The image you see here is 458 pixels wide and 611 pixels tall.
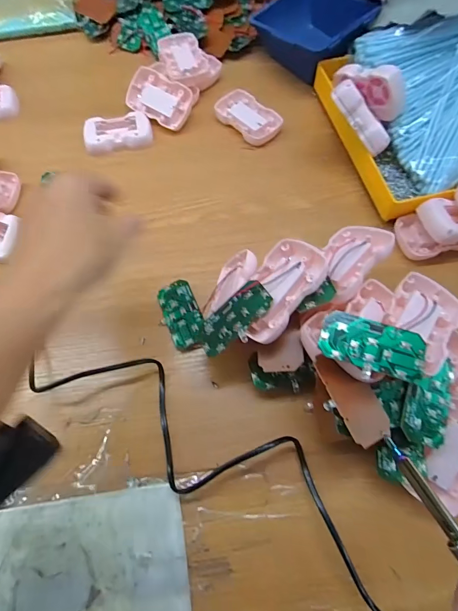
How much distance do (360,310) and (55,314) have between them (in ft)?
0.770

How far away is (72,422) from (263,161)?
37.5cm

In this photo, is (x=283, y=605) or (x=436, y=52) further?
(x=436, y=52)

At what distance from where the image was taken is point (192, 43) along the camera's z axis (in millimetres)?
501

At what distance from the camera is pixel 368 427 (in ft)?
0.870

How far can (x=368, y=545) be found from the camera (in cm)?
29.0

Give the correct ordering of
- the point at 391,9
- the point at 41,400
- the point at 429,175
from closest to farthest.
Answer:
the point at 41,400 < the point at 429,175 < the point at 391,9

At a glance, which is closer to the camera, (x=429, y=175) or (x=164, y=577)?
(x=164, y=577)

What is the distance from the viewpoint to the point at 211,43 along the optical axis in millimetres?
520

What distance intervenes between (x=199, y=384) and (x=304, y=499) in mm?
138

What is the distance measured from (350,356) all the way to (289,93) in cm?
42.3

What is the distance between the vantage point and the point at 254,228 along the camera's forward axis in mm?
422

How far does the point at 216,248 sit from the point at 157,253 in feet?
0.224

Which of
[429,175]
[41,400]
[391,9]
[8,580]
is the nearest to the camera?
[8,580]

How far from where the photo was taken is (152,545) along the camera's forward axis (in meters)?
0.279

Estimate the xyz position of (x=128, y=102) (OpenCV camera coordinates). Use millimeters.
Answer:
(-137, -272, 479)

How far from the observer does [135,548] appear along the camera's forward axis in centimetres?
27.8

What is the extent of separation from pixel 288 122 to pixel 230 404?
38.2 cm

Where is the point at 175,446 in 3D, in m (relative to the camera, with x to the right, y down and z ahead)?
(-0.049, 0.129, 0.314)

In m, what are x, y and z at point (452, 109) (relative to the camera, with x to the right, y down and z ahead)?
(0.248, -0.217, 0.404)

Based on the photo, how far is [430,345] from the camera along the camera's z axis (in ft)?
0.922

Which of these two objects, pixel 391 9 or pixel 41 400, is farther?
pixel 391 9

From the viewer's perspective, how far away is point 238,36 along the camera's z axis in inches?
20.97
